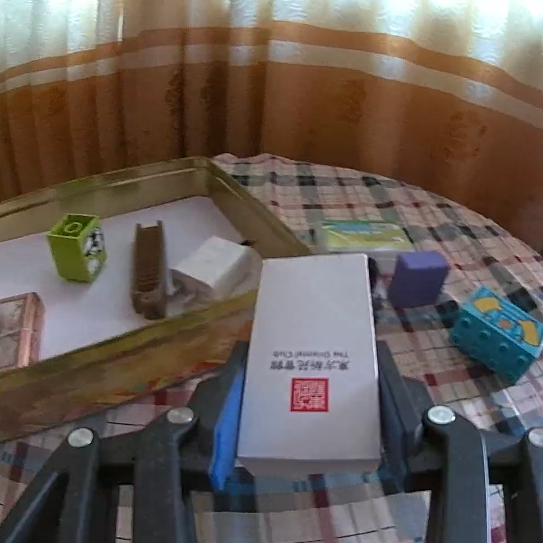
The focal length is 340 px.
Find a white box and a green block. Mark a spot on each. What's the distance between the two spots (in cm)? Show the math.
White box: pixel (312, 363), depth ≈ 10.0 cm
Green block: pixel (77, 255), depth ≈ 19.9 cm
Gap across the image ≈ 16.7 cm
Depth gap = 19.9 − 10.0 = 9.9 cm
Total distance = √(gap across the image² + depth gap²) = √(16.7² + 9.9²) = 19.4 cm
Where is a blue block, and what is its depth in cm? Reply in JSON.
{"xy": [497, 338], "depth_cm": 19.7}
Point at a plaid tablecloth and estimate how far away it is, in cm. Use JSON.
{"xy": [320, 542], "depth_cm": 11.8}
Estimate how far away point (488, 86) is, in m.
0.389
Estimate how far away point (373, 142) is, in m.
0.483
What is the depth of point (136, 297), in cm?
19.6
